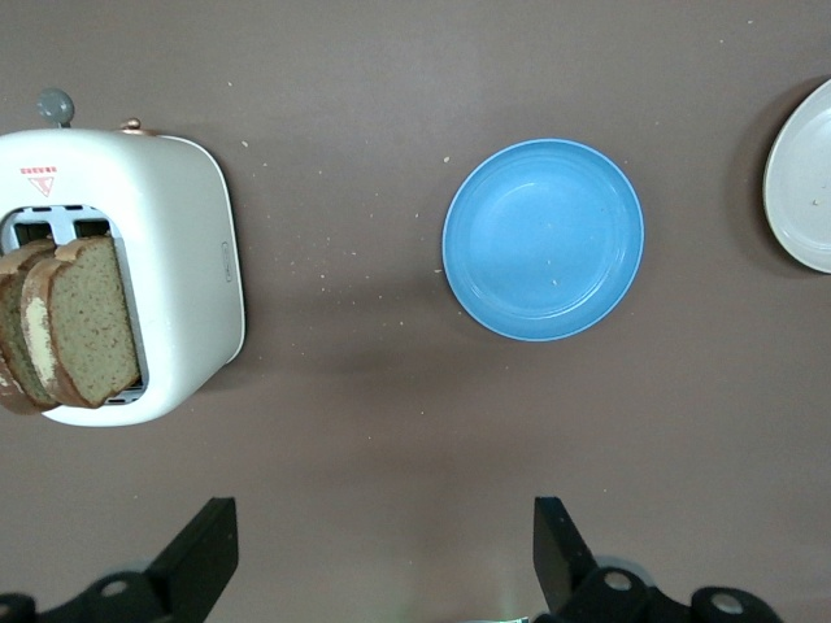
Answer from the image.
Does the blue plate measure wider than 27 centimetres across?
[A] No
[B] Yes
[A] No

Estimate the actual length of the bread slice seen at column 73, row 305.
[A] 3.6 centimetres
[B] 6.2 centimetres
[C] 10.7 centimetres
[C] 10.7 centimetres

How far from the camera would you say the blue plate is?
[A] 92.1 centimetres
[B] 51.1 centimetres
[B] 51.1 centimetres

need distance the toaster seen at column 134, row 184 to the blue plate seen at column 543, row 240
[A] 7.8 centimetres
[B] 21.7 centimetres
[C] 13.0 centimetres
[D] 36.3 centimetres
[D] 36.3 centimetres

